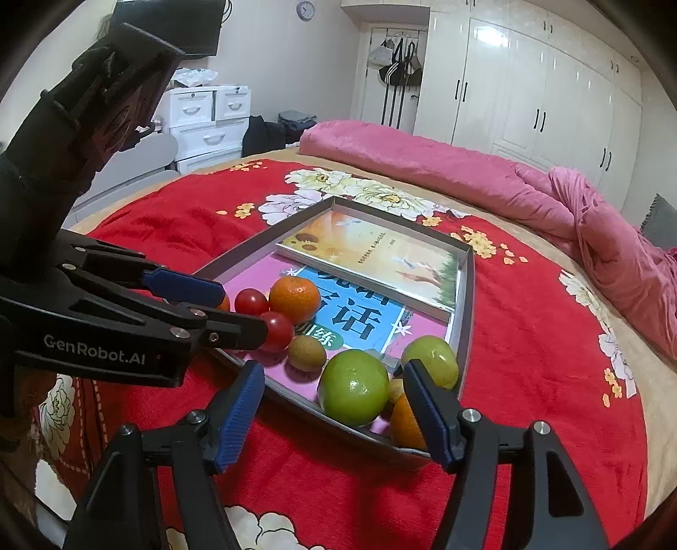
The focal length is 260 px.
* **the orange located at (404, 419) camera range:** 124 millimetres
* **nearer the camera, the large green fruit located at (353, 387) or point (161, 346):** Point (161, 346)
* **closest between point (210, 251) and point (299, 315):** Point (299, 315)
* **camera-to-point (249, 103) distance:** 1206 millimetres
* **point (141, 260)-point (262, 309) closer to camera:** Point (141, 260)
